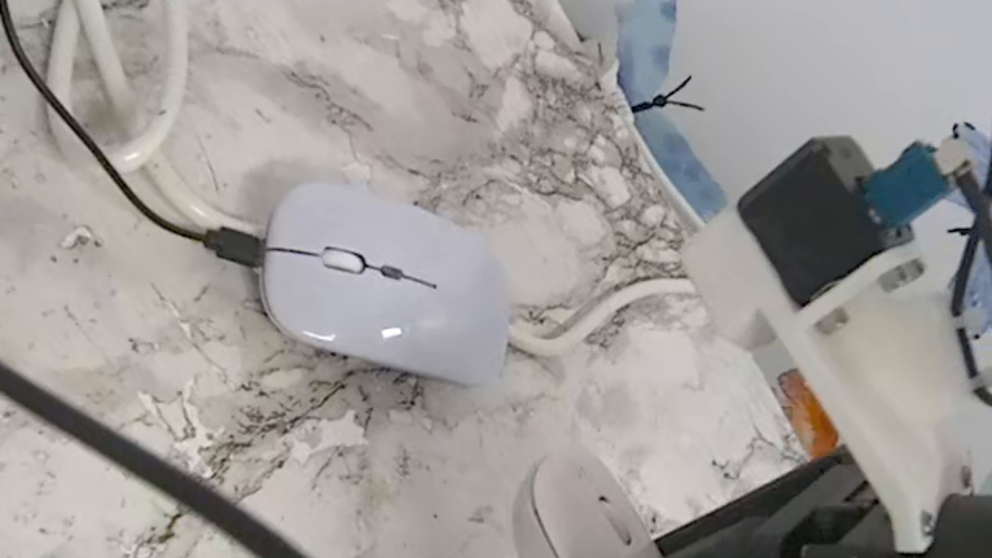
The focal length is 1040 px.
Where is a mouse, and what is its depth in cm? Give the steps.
Position in the image: (383, 282)
Endpoints: (365, 359), (412, 205)
Size in the image = √((412 - 365)² + (359 - 205)²) = 161 px
Real size ≈ 5.8 cm
Distance from the camera = focal length · real size / size in the image = 1040 · 5.8 / 161 = 37.5 cm
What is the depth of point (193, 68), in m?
0.38
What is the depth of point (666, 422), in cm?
51.0
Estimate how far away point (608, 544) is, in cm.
30.0
